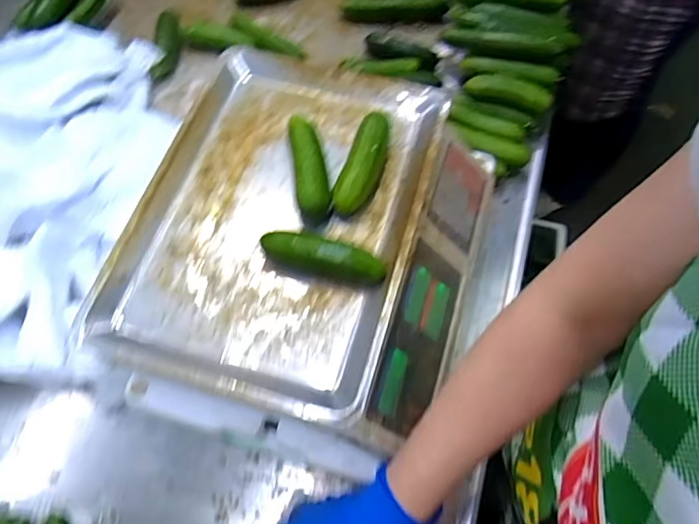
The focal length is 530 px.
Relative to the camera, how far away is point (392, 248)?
451 mm

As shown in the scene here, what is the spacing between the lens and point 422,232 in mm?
506

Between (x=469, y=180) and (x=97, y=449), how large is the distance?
0.489 meters

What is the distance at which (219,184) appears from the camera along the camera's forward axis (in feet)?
1.657

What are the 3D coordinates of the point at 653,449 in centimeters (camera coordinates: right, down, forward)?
(14.5, 9.0, 25.3)

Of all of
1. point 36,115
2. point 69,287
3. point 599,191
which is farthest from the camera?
point 599,191

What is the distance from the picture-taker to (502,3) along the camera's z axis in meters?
0.802

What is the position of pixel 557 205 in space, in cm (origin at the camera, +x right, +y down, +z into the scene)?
(65.8, -17.9, 167.0)

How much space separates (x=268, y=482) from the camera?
1.795 feet

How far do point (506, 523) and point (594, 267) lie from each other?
1.674ft

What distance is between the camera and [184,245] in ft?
1.553

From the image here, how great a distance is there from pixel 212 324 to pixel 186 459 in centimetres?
21.0

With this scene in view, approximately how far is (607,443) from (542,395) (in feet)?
0.252

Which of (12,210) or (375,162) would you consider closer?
(375,162)

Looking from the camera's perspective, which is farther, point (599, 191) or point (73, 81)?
point (599, 191)

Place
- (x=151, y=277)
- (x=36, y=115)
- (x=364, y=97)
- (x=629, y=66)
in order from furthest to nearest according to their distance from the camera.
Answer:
(x=629, y=66)
(x=36, y=115)
(x=364, y=97)
(x=151, y=277)

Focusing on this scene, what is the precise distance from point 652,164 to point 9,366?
5.834 feet

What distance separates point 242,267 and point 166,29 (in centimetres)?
52.5

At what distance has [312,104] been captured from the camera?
54.4cm

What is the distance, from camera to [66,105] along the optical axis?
678 mm

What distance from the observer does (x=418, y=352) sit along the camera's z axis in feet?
1.618

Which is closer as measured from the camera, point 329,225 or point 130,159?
point 329,225

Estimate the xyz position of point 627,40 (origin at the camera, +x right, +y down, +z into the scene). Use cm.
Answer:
(56.0, -44.8, 106.4)
